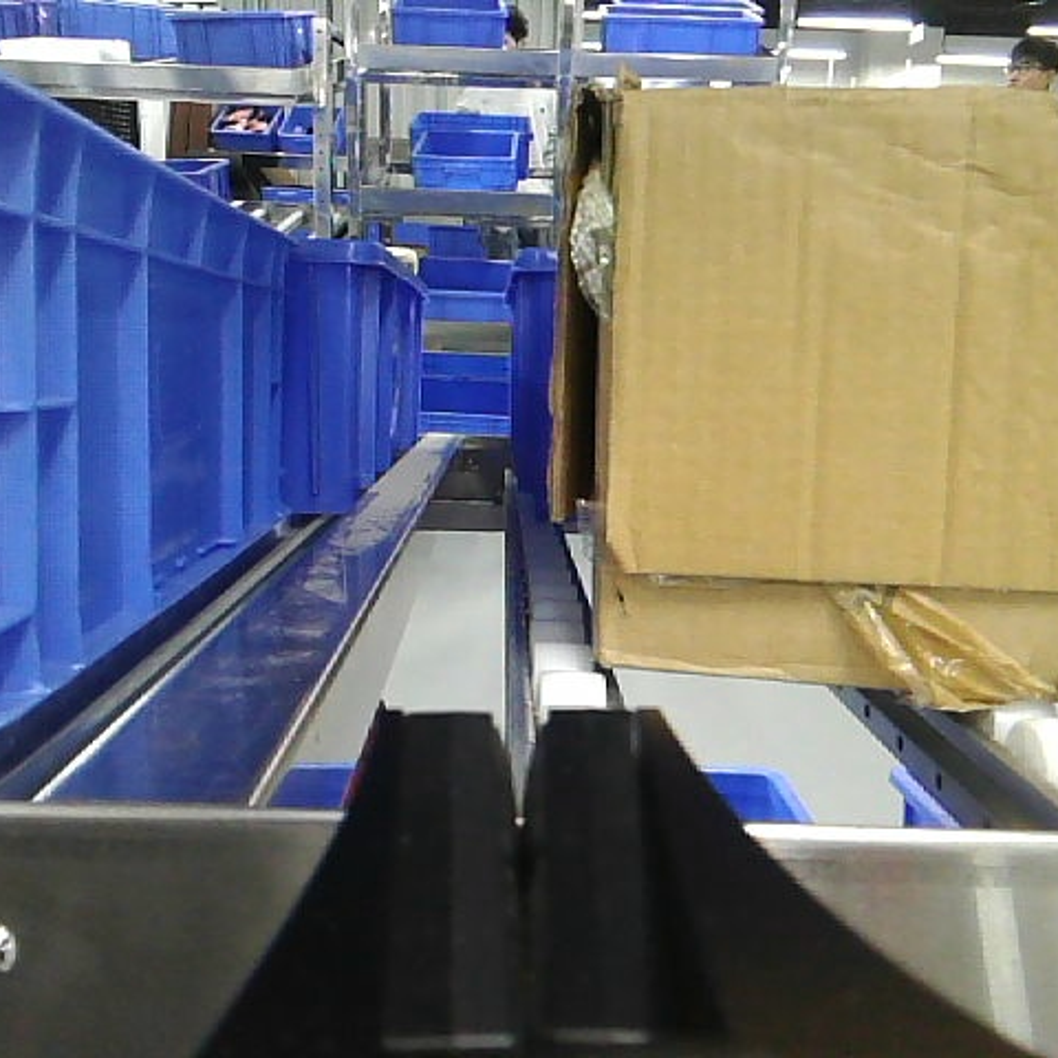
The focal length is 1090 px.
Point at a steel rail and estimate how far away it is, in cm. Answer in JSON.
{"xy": [80, 929], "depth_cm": 17.8}
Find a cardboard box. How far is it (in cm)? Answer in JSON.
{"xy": [893, 355], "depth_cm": 33.7}
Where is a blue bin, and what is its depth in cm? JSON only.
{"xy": [14, 375], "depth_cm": 27.5}
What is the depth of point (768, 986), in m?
0.07
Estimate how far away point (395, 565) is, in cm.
43.7
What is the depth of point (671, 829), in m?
0.09
